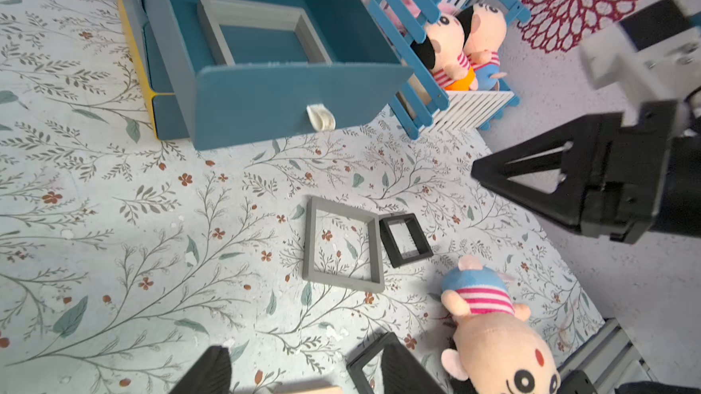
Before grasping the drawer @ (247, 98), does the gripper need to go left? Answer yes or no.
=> Yes.
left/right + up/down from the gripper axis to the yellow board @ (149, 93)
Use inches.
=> The gripper should go 6.7 in to the left and 2.4 in up.
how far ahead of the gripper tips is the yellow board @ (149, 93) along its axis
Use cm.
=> The yellow board @ (149, 93) is 23.8 cm ahead.
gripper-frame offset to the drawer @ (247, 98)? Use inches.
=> The hand-frame displacement from the fingertips to the drawer @ (247, 98) is 1.6 in to the left, 2.7 in up and 4.5 in forward.
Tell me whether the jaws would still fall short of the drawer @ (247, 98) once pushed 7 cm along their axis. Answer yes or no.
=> Yes.
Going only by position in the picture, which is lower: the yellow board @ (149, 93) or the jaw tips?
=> In the picture, the jaw tips appear lower than the yellow board @ (149, 93).
